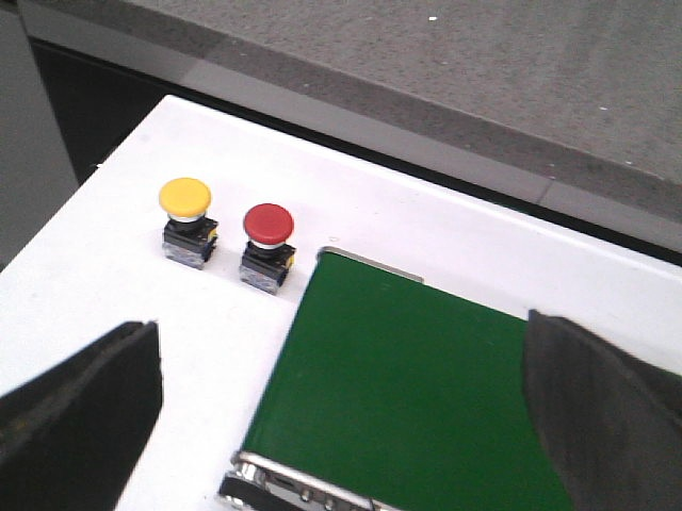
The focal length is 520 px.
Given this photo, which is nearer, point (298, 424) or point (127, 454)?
point (127, 454)

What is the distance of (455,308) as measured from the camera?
37.4 cm

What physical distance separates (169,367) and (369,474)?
17.2cm

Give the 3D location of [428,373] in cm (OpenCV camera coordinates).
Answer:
(5.7, 9.2, 34.1)

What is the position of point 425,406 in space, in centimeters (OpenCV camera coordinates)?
(5.2, 10.9, 32.7)

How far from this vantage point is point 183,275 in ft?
1.435

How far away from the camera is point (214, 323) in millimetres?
414

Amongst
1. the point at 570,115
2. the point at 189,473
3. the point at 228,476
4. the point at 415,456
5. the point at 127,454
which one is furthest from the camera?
the point at 570,115

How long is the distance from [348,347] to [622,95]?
40.1 cm

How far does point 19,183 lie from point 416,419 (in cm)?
81.1

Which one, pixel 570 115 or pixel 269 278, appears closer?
pixel 269 278

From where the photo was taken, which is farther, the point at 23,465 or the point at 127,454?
the point at 127,454

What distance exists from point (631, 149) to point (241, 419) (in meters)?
0.407

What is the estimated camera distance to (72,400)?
7.1cm

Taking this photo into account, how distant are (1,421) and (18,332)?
1.242ft

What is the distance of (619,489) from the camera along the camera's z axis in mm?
74

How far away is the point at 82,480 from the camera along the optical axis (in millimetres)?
74

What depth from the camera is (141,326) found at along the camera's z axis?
95 millimetres

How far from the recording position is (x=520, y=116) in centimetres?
48.6

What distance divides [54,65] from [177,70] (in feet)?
0.561

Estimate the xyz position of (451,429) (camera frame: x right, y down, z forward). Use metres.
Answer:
(0.067, 0.121, 0.321)

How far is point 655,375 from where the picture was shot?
75 mm

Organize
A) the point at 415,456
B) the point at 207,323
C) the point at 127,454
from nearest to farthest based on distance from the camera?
1. the point at 127,454
2. the point at 415,456
3. the point at 207,323
